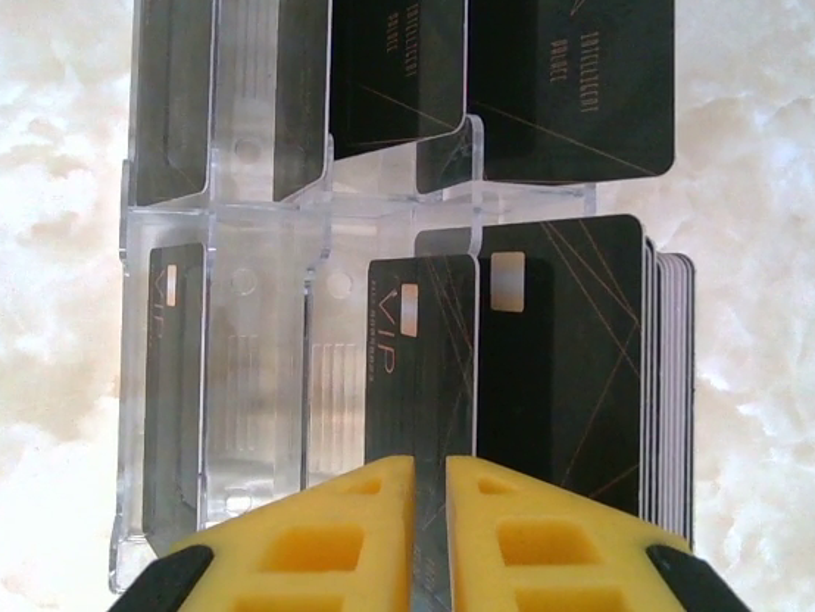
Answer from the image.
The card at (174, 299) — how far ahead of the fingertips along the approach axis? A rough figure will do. 6 cm from the fingertips.
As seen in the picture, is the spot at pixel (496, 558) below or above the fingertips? The spot at pixel (496, 558) appears below the fingertips in the picture.
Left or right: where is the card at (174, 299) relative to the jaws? Pretty sure it's left.
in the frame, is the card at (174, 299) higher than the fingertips Yes.
